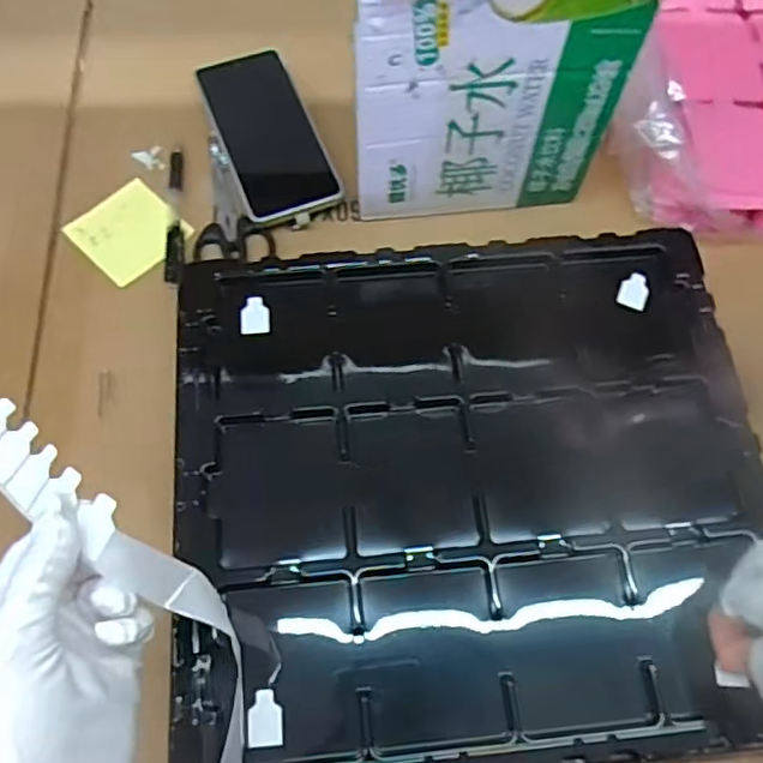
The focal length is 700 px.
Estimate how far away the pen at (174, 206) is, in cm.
56.3
